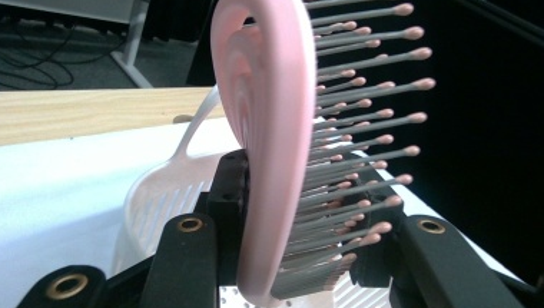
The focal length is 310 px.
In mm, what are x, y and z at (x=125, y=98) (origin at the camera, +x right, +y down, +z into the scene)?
(-172, -65, 357)

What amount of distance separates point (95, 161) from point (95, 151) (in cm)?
1.2

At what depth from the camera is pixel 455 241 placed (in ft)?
0.219

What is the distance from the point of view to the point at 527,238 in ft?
3.399

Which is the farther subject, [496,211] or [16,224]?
[496,211]

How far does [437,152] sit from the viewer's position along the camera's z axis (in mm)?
1135

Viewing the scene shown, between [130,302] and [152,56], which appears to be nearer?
[130,302]

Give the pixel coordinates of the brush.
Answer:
(275,128)

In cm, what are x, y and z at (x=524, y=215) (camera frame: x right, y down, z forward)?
(82.6, 20.2, 103.0)

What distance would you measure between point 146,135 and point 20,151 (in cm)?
10.0

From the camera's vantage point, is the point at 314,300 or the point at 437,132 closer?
the point at 314,300

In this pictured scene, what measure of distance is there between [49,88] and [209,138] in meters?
1.232

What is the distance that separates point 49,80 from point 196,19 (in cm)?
110.5

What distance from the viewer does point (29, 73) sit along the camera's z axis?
1.222m

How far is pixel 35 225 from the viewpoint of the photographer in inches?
7.27

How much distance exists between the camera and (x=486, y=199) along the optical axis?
1082mm

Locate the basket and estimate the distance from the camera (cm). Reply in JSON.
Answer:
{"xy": [168, 192], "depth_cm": 14.5}

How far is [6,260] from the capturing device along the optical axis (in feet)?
0.540

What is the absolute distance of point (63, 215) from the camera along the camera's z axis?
0.651ft
